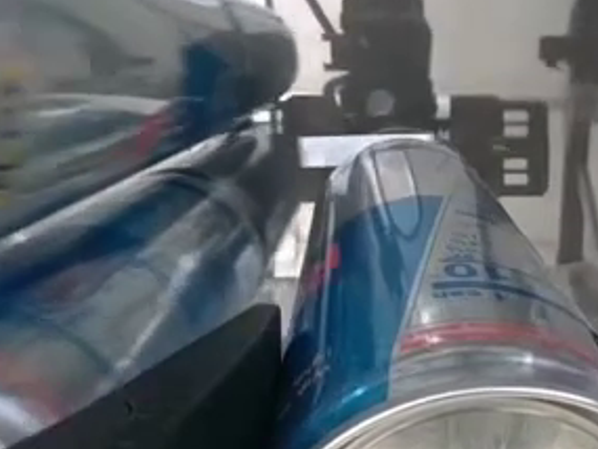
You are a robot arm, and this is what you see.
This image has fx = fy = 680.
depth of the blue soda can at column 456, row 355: 7.2 centimetres
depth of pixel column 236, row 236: 17.1 centimetres
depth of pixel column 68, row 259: 11.6 centimetres
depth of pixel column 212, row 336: 9.1 centimetres
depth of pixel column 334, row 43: 19.4 centimetres
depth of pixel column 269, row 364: 9.1 centimetres
